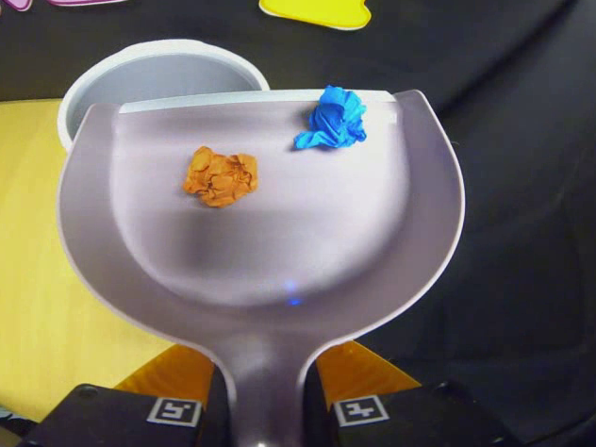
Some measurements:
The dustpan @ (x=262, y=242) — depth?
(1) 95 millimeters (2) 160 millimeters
2
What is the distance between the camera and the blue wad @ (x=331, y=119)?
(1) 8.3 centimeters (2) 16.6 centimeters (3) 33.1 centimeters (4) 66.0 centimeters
2
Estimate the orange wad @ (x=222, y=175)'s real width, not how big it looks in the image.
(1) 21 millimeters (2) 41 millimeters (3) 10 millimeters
2
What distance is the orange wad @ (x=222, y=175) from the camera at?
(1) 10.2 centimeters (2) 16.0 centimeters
2
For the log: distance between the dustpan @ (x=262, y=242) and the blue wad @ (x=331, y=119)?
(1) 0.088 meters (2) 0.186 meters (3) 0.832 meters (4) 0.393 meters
1
